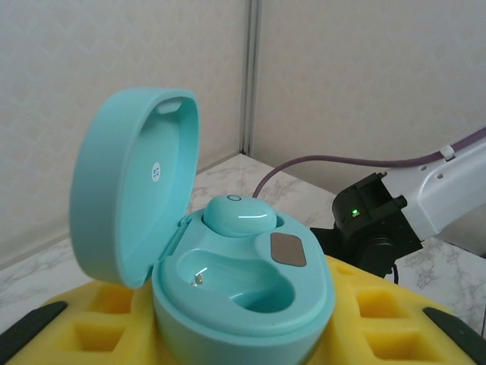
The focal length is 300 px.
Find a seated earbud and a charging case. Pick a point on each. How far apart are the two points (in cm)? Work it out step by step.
Seated earbud: pixel (233, 216), depth ≈ 7.9 cm
Charging case: pixel (248, 299), depth ≈ 6.4 cm
Offset across the image ≈ 1.7 cm
Depth offset = 7.9 - 6.4 = 1.5 cm
Distance = sqrt(offset across the image^2 + depth offset^2) = sqrt(1.7^2 + 1.5^2) = 2.3 cm
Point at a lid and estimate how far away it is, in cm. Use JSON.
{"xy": [134, 176], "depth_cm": 6.8}
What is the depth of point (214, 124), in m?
0.90
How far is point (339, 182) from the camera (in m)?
0.87
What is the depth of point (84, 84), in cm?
56.1
